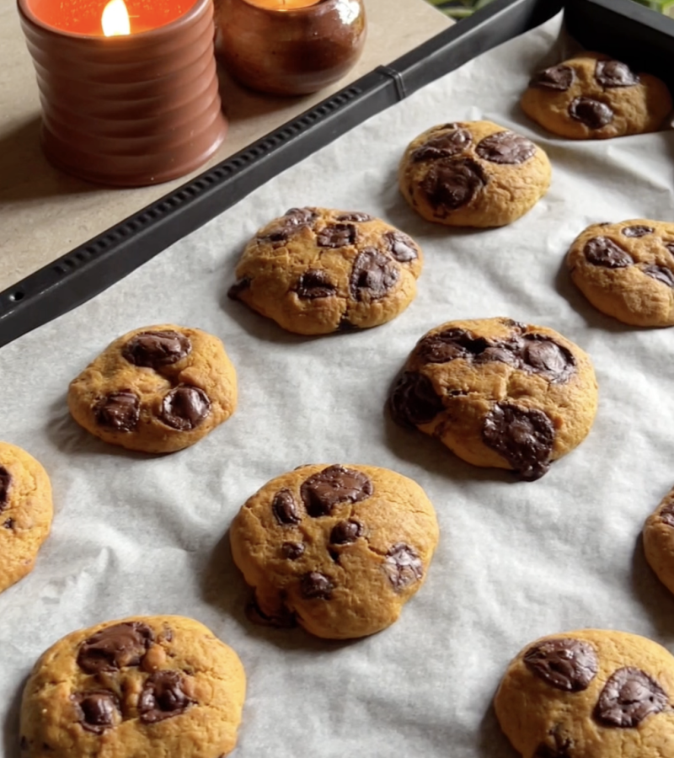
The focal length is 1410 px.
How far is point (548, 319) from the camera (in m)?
0.565
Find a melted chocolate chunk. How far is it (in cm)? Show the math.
Pixel: (115, 648)
Edges: (77, 663), (152, 632)
Apparent span = √((152 − 77)² + (663 − 632)²) = 81 px
Real span ≈ 2.5 cm
Depth = focal length × real span ÷ apparent span = 1410 × 2.5 ÷ 81 = 43.5 cm
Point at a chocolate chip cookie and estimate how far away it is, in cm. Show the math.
Pixel: (334, 548)
Edges: (235, 562), (437, 533)
Apparent span = √((437 − 235)² + (562 − 533)²) = 204 px
Real span ≈ 6.9 cm
Depth = focal length × real span ÷ apparent span = 1410 × 6.9 ÷ 204 = 47.7 cm
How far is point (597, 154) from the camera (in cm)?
61.9
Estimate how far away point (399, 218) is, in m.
0.605
